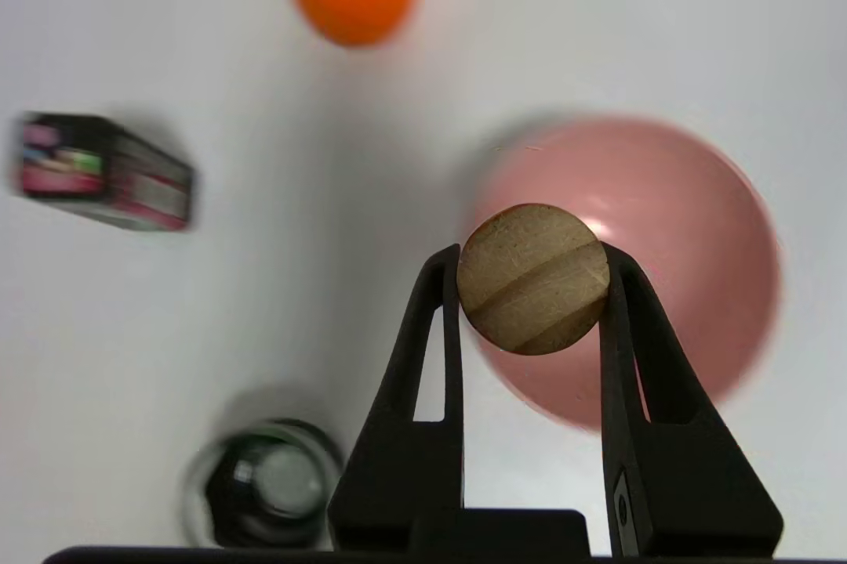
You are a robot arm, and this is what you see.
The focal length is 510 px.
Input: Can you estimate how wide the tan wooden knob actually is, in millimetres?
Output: 31
